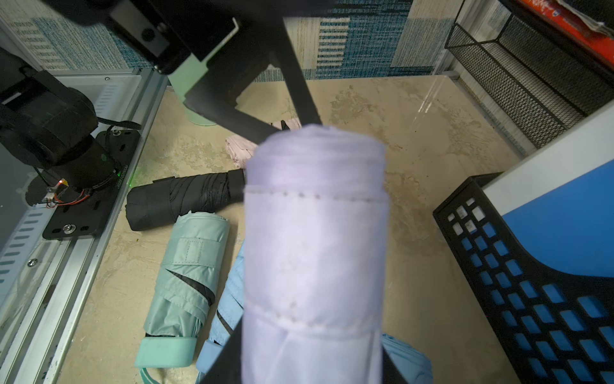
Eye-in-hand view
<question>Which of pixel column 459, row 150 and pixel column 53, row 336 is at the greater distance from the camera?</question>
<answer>pixel column 459, row 150</answer>
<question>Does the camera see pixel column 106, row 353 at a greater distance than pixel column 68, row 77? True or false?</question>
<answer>false</answer>
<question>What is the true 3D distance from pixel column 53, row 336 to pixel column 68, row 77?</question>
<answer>21.4 in</answer>
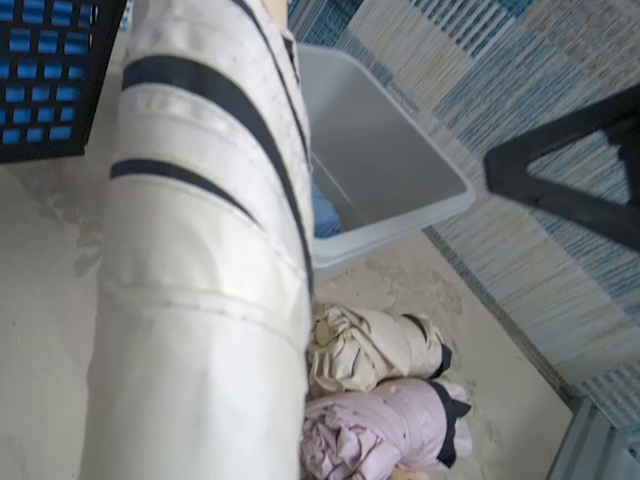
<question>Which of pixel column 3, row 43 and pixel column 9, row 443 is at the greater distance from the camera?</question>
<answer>pixel column 3, row 43</answer>
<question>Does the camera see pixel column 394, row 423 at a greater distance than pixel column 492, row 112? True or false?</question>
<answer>false</answer>
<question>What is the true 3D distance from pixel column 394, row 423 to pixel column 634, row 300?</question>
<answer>18.1 in</answer>
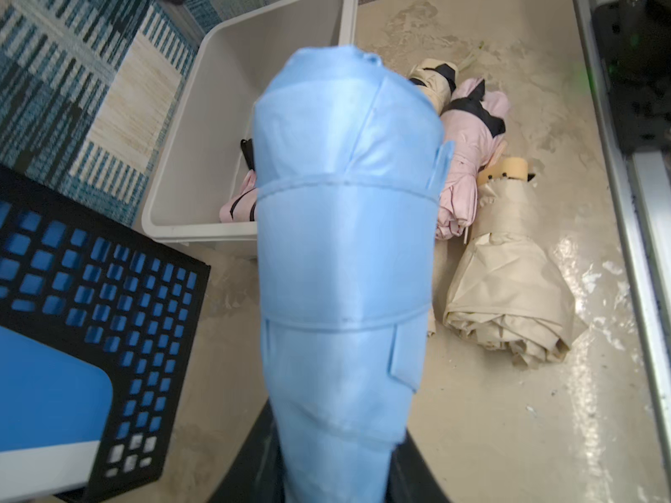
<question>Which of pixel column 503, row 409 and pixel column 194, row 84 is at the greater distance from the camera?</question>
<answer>pixel column 194, row 84</answer>
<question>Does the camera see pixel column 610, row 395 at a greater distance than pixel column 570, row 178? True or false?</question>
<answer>false</answer>
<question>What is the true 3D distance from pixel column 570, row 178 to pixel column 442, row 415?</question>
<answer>10.7 in</answer>
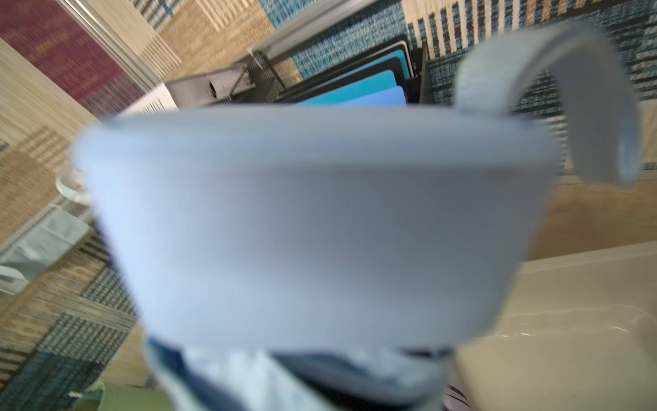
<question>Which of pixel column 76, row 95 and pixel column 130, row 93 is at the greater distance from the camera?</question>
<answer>pixel column 130, row 93</answer>
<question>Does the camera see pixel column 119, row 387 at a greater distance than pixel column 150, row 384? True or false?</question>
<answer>false</answer>
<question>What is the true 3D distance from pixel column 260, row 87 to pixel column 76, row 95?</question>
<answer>17.6 in</answer>
